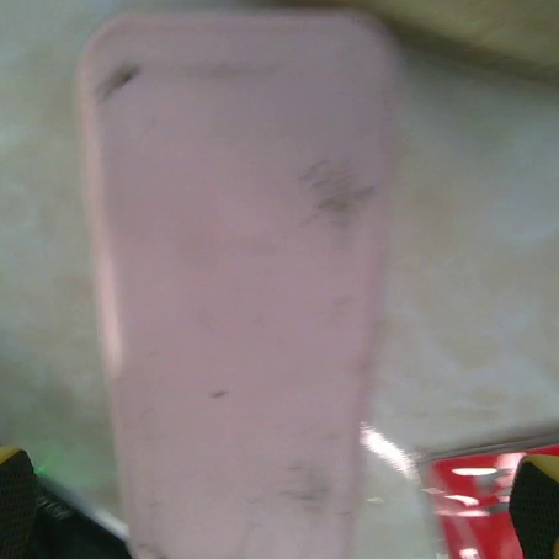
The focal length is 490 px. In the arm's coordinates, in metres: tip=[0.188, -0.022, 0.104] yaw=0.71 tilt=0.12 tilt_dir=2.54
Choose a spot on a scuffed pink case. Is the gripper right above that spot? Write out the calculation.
Scuffed pink case: at (239, 296)
Spot straight below the gripper: (277, 339)
Offset right in the picture ≈ -0.012 m
Offset up in the picture ≈ 0.014 m
Picture right, in the arm's axes = (cos(yaw), sin(yaw)) = (cos(0.71), sin(0.71)) = (0.758, 0.652)
Picture up, in the arm's axes = (-sin(yaw), cos(yaw)) = (-0.652, 0.758)
Move = offset right · picture right + offset up · picture up = -0.012 · (0.758, 0.652) + 0.014 · (-0.652, 0.758) = (-0.018, 0.003) m
Target = tip + move = (0.188, -0.022) + (-0.018, 0.003) = (0.170, -0.019) m
Distance to move = √((-0.018)² + 0.003²) = 0.018 m
Lined up (within 0.02 m)? 0.018 < 0.02, so yes
